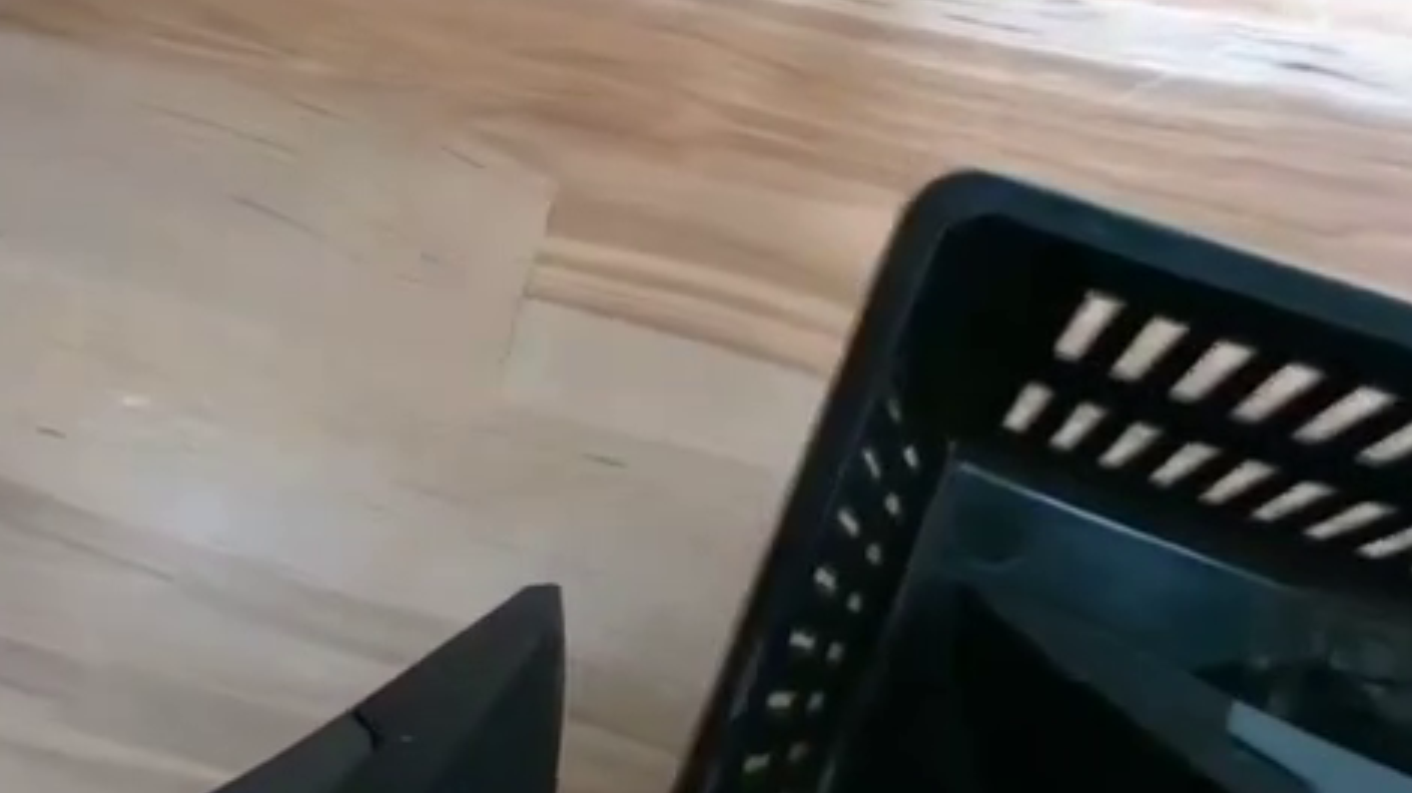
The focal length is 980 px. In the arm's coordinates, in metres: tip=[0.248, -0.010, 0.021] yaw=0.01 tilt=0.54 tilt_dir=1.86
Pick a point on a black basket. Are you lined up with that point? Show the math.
Black basket: at (1233, 605)
Going straight down, the gripper lands at: (775, 622)
Gap right in the image ≈ 0.059 m
Gap up in the image ≈ 0.002 m
Image right, in the arm's axes = (cos(yaw), sin(yaw)) = (cos(0.01), sin(0.01)) = (1.000, 0.010)
Image up, in the arm's axes = (-sin(yaw), cos(yaw)) = (-0.010, 1.000)
Move = gap right · image right + gap up · image up = 0.059 · (1.000, 0.010) + 0.002 · (-0.010, 1.000) = (0.059, 0.003) m
Target = tip + move = (0.248, -0.010) + (0.059, 0.003) = (0.307, -0.007) m
Length of the move = √(0.059² + 0.003²) = 0.059 m
Lined up (within 0.02 m)? 0.059 ≥ 0.02, so no
